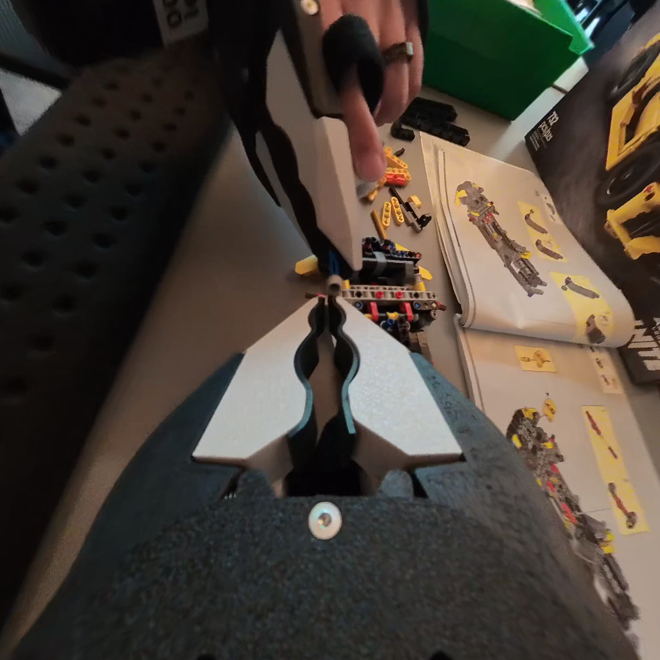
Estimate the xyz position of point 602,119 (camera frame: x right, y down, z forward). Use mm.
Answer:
(329, -254, 333)

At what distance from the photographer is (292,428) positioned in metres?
0.070

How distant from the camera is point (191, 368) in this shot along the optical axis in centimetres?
16.9

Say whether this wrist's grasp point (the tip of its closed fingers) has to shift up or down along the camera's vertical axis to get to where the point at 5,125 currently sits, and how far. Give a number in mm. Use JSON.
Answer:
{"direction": "up", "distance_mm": 228}

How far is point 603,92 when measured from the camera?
33.4 centimetres

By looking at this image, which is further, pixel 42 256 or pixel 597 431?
pixel 597 431

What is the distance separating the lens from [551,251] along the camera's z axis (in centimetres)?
32.2

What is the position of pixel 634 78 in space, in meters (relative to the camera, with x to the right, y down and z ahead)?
(0.340, -0.281, 0.310)

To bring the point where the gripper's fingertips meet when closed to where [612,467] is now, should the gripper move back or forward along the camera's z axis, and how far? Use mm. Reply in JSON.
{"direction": "forward", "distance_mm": 86}

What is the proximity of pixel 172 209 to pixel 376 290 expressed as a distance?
151 mm

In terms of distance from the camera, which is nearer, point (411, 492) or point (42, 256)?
point (411, 492)

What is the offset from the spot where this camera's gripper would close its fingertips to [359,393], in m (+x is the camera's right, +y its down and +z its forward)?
(0.009, 0.033, -0.072)

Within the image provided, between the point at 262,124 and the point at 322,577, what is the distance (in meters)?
0.190

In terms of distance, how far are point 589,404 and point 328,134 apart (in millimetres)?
317

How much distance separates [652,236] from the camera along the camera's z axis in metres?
0.286

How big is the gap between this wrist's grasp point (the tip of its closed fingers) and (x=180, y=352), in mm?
98

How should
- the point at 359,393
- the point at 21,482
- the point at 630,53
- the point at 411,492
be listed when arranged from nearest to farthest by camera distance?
1. the point at 411,492
2. the point at 359,393
3. the point at 21,482
4. the point at 630,53

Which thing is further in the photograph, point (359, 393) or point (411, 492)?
point (359, 393)

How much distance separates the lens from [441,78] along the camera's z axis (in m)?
0.390

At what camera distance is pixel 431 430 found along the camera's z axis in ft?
0.229

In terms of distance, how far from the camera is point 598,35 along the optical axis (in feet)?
5.355

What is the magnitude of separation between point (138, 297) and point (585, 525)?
353 millimetres

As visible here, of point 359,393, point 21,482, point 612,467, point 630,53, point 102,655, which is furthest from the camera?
point 630,53

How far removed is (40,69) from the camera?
0.241 metres

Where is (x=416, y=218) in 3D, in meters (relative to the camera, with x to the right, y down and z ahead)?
(0.087, -0.113, 0.279)

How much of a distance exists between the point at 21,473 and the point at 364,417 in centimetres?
15.2

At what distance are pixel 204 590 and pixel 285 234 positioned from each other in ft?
0.728
